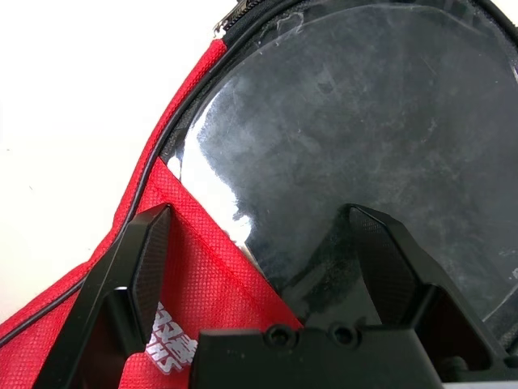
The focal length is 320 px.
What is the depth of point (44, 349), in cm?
12.6
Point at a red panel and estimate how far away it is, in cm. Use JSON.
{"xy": [207, 284], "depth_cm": 13.3}
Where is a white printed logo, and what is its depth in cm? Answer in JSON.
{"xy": [171, 339], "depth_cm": 13.2}
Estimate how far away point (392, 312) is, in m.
0.09
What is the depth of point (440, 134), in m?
0.14
